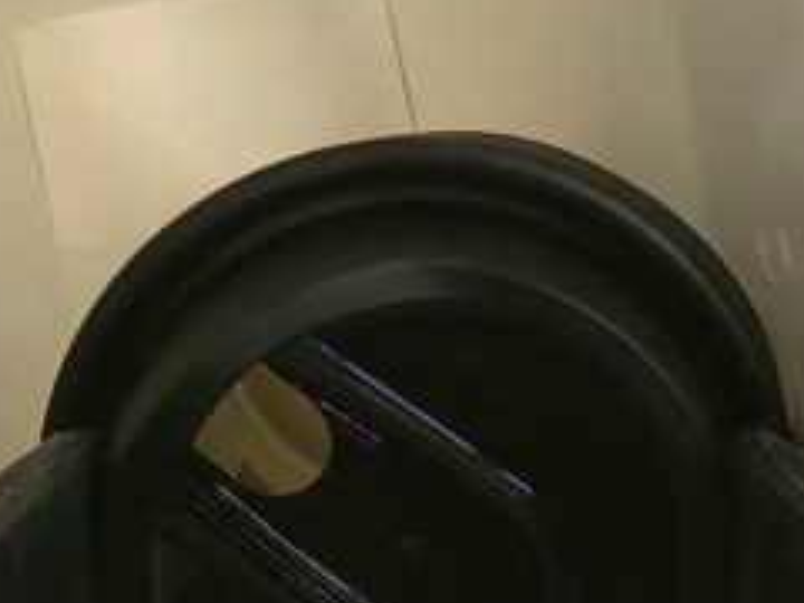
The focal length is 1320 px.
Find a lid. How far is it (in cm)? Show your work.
Position in the image: (417, 396)
Edges: (95, 547), (780, 419)
Size in pixels = sqrt((780 - 95)**2 + (547 - 419)**2) = 697 px
Actual size ~ 7.6 cm
Depth = focal length * actual size / size in pixels = 1320 * 7.6 / 697 = 14.4 cm
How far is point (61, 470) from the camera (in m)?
0.13
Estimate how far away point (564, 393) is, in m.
0.14
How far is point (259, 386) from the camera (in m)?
0.14
